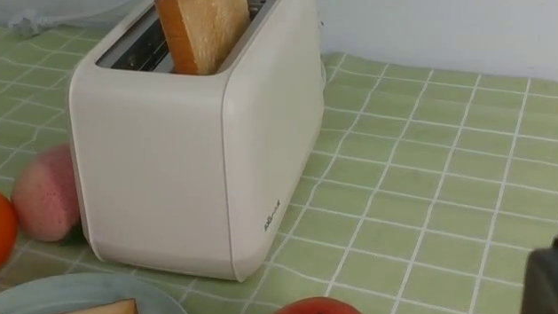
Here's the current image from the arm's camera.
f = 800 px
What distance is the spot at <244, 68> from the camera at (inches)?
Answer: 19.8
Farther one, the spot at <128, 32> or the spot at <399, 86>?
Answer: spot at <399, 86>
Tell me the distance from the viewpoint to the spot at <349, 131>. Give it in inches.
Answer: 29.5
